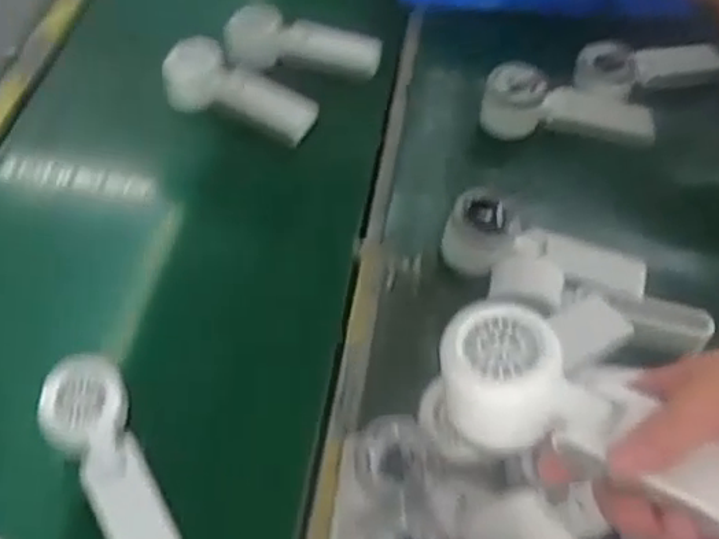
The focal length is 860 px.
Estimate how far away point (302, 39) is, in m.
0.943
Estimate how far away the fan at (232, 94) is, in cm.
90.6
